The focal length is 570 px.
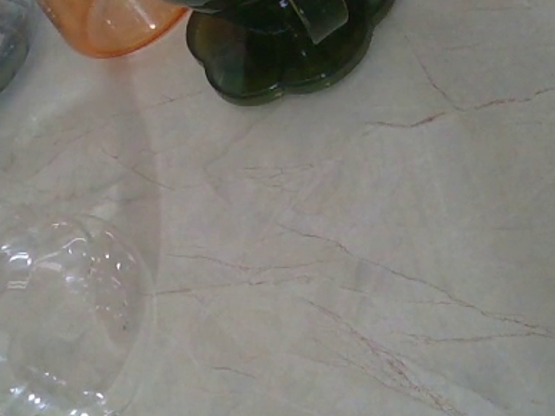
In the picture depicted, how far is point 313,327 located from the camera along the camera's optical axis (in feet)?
0.662

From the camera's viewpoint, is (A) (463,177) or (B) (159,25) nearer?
(A) (463,177)

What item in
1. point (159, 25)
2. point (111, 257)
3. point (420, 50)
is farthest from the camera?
point (159, 25)

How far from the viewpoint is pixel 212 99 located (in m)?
0.268

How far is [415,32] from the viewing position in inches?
9.28

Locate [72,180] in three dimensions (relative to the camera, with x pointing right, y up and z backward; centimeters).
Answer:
(-10.7, 1.5, -28.7)

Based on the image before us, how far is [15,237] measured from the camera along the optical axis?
0.291 metres

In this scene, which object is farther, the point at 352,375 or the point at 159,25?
the point at 159,25

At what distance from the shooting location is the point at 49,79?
13.03 inches

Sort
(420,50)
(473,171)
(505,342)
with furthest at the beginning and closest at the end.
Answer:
(420,50), (473,171), (505,342)

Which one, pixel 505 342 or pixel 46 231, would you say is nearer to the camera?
pixel 505 342

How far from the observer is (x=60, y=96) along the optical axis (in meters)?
0.319

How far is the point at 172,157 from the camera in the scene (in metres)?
0.264

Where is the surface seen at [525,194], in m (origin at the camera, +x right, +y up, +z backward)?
(0.080, 0.004, -0.192)

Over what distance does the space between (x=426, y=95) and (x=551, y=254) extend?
7.5cm

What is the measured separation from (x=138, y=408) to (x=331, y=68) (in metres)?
0.156

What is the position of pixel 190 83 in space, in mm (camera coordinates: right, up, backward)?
(-43, 61, -279)

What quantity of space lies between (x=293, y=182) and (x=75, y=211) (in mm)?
118

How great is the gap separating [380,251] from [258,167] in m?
0.067

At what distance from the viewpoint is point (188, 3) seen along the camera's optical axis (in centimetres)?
19.3

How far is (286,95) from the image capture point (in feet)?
0.819

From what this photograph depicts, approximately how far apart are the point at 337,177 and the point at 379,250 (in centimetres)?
3.6
